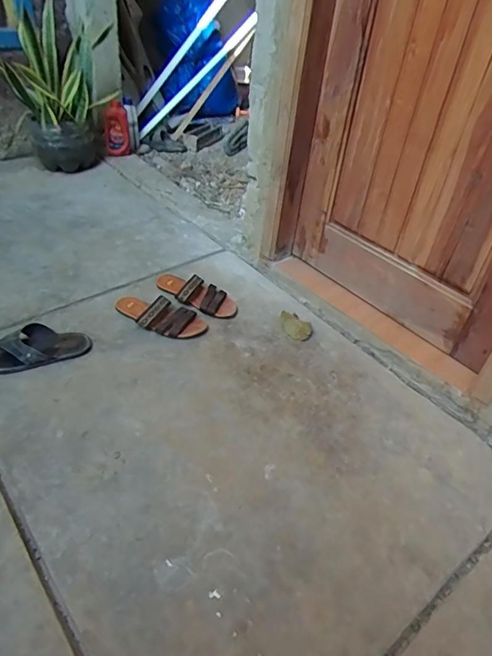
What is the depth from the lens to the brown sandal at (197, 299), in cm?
125.9
